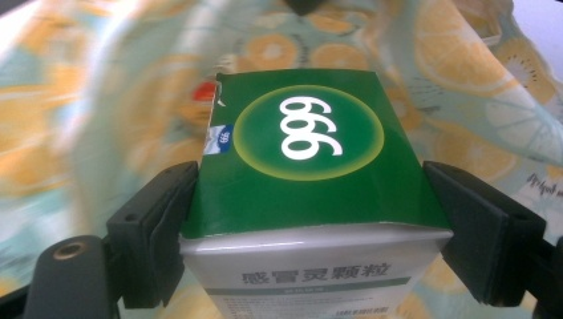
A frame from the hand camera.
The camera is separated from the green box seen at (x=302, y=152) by 84 millimetres.
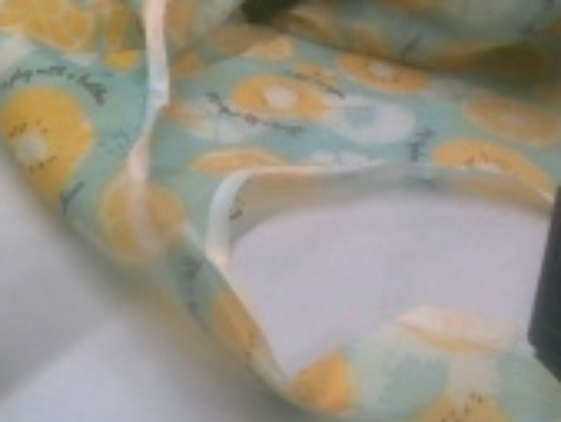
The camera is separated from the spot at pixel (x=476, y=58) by 385 millimetres.
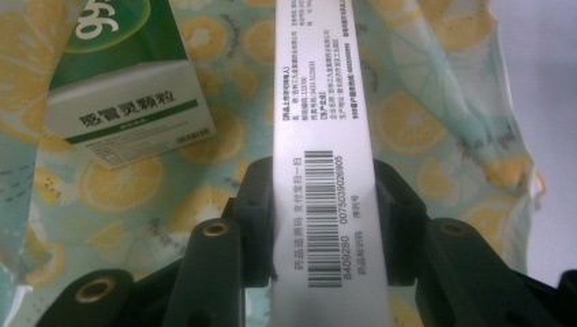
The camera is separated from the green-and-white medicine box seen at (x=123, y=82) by 138 millimetres.
